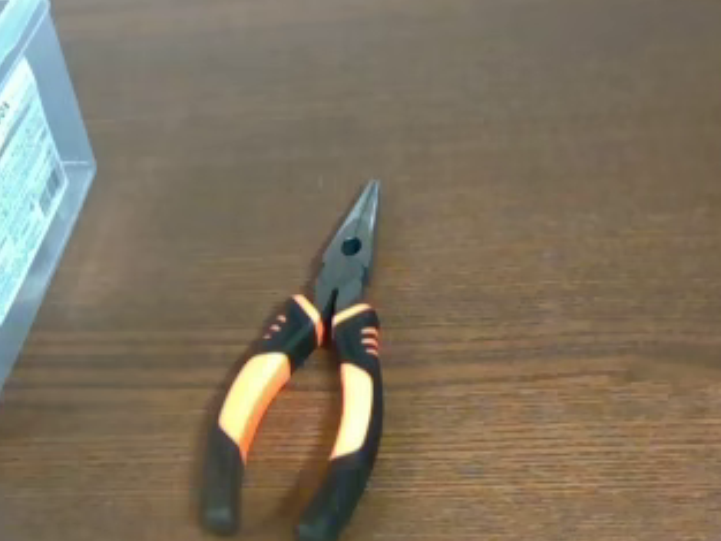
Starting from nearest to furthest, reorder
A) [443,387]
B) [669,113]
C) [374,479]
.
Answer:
1. [374,479]
2. [443,387]
3. [669,113]

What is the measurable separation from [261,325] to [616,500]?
0.461 feet

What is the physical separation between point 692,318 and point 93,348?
22.6cm

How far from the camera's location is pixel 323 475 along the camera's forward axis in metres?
0.242

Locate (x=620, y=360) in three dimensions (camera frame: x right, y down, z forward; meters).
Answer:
(0.092, 0.032, 0.267)

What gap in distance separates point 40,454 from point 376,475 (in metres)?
0.118

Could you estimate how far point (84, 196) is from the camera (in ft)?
1.121

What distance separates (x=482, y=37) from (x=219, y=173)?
0.172 m

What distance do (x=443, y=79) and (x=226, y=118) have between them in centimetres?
11.5

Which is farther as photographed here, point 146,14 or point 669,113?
point 146,14

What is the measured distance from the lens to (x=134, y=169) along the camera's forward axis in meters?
0.364

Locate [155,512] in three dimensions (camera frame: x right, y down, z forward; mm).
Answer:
(-67, 79, 236)

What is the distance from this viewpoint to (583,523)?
0.738 ft

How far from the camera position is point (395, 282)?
0.985 feet

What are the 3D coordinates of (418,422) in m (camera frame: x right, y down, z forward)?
(0.020, 0.052, 0.254)

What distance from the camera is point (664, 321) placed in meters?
0.277

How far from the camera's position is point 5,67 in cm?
26.0

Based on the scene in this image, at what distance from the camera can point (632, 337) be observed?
0.896 feet

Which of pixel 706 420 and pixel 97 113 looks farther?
pixel 97 113

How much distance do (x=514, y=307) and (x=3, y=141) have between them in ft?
0.643

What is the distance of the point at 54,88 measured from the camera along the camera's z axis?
303 mm

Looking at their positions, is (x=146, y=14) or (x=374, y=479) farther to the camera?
(x=146, y=14)

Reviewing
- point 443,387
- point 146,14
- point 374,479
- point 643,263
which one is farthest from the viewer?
point 146,14
